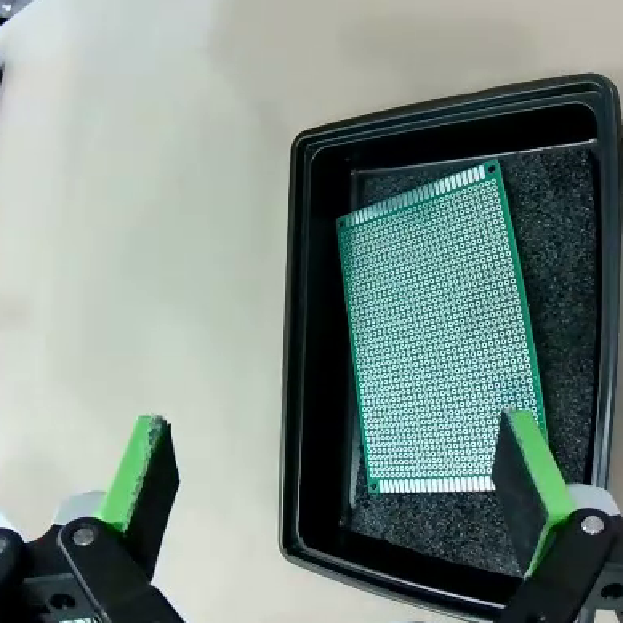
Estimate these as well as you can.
Question: Give an estimate of the distance between the black tray at column 314, row 349 and the PCB at column 441, row 324. No need to be exact.
Answer: approx. 6 centimetres

Question: Give an estimate of the overall length of the PCB at column 441, row 324. No need to be exact.
Answer: approx. 12 centimetres

Question: Let me know the depth of the PCB at column 441, row 324. No need to be exact.
Answer: approx. 21 centimetres

